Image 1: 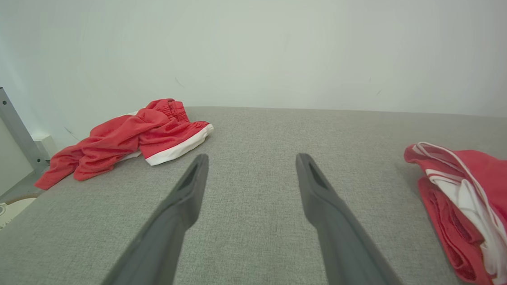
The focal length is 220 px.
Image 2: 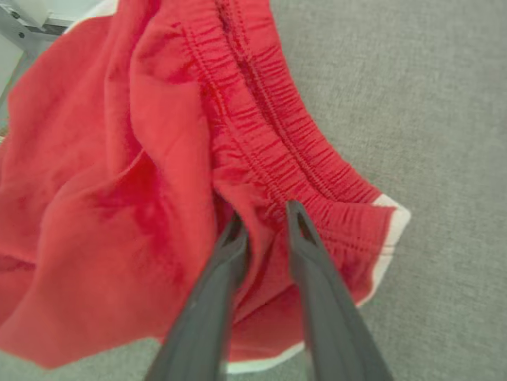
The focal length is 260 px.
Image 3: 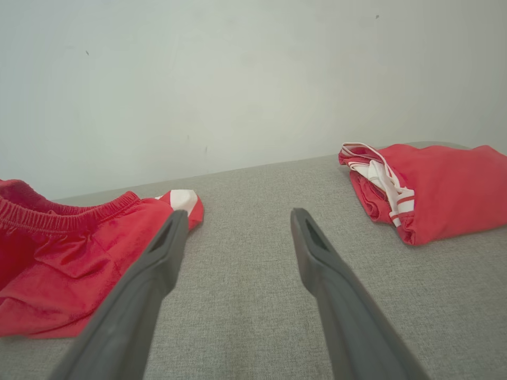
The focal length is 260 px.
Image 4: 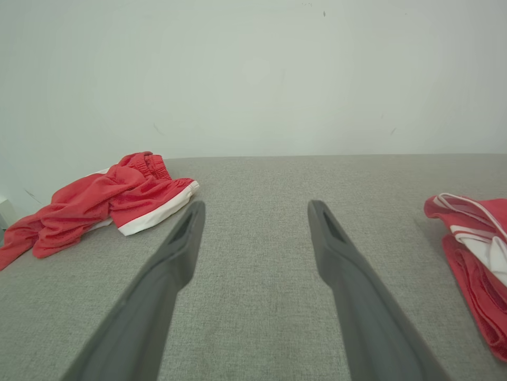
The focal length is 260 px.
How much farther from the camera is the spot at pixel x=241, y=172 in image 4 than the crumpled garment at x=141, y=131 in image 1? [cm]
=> 12.8 cm
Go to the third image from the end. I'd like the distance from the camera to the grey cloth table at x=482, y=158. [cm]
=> 10.9 cm
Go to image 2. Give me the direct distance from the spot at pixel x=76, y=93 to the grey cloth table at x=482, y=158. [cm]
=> 20.5 cm
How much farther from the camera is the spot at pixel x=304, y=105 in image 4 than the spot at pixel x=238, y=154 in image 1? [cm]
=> 29.1 cm
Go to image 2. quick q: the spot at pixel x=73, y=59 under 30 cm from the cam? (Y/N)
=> Y
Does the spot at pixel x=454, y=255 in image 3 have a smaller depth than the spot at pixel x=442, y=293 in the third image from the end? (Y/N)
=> N
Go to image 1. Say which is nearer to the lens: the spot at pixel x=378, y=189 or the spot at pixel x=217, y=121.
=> the spot at pixel x=378, y=189
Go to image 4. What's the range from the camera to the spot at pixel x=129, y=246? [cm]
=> 28.5 cm
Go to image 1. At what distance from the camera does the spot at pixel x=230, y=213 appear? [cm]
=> 23.2 cm
